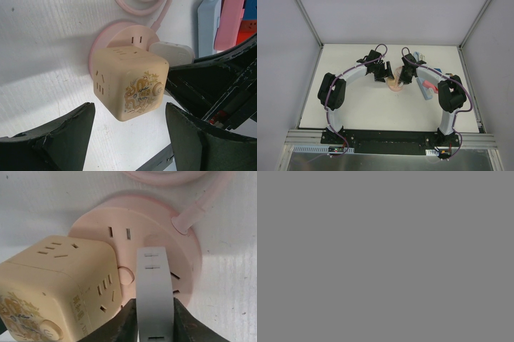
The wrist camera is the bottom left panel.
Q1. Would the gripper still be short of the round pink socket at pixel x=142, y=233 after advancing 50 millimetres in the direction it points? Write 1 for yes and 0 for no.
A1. 0

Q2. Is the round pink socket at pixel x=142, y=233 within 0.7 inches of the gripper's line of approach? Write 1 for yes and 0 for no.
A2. 0

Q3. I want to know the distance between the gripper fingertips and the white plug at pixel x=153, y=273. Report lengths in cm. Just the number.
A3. 3.9

